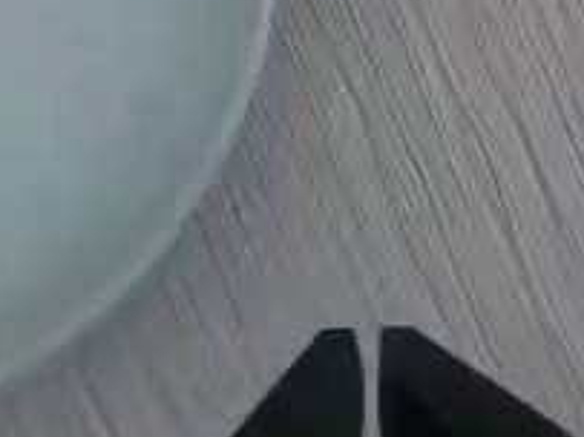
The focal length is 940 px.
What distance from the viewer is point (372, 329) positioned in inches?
8.20

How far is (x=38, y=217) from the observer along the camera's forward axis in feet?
0.655

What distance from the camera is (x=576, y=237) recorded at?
213 millimetres

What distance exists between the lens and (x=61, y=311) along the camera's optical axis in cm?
19.2

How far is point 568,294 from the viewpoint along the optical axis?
213 mm

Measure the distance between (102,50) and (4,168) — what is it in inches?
1.30

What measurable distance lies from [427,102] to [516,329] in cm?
5.5

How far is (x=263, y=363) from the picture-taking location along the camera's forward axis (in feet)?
0.673

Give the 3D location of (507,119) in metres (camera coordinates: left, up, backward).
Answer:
(-0.049, 0.023, -0.212)

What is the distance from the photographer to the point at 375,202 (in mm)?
208

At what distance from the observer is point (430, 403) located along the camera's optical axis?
83 mm

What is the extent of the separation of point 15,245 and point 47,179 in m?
0.016

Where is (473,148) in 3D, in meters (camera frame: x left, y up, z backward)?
(-0.041, 0.016, -0.211)

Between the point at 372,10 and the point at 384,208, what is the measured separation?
0.045m

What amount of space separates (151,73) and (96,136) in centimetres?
1.8

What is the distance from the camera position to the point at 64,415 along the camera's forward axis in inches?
7.88

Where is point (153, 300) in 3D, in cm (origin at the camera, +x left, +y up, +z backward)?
(3.0, -1.8, -20.3)

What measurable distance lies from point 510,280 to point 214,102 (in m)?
0.078
